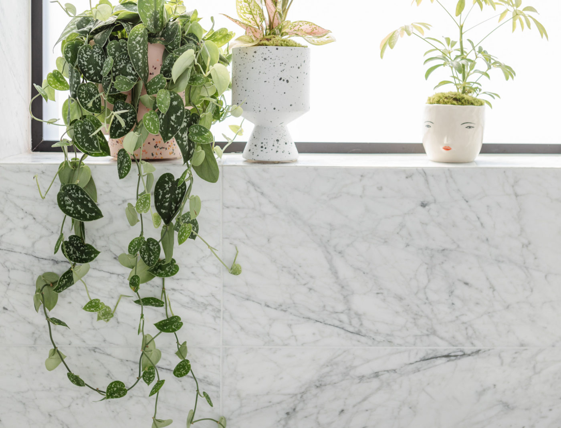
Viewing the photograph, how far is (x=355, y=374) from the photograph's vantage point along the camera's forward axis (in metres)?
0.90

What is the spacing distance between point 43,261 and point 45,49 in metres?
0.55

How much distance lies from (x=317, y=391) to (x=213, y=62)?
0.67 metres

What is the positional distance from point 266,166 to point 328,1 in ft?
1.76

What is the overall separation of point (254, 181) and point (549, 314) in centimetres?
66

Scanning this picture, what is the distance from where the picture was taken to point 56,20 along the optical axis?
3.55 feet

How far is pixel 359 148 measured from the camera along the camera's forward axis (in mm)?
1144

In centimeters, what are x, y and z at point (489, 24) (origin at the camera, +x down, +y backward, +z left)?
(-48, -112, -53)

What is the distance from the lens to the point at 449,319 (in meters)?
0.90

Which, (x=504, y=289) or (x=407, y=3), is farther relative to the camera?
(x=407, y=3)

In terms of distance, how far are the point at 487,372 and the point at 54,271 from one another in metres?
0.89

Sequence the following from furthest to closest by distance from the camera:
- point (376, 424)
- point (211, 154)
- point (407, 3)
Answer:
point (407, 3), point (376, 424), point (211, 154)

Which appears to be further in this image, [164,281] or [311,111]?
[311,111]

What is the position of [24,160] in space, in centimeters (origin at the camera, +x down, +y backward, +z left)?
(-11, -88, 51)

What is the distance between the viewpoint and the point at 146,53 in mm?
716

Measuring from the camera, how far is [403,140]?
3.89ft

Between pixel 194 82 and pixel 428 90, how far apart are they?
0.69m

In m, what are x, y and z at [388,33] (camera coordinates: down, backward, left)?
(-0.45, -1.09, -0.27)

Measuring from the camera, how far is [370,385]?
2.98ft

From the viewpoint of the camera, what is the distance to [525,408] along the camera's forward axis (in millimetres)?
927

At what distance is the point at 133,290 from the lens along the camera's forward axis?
76 cm

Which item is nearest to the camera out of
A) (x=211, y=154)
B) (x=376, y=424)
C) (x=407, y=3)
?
(x=211, y=154)

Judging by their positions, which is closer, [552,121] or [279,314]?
[279,314]
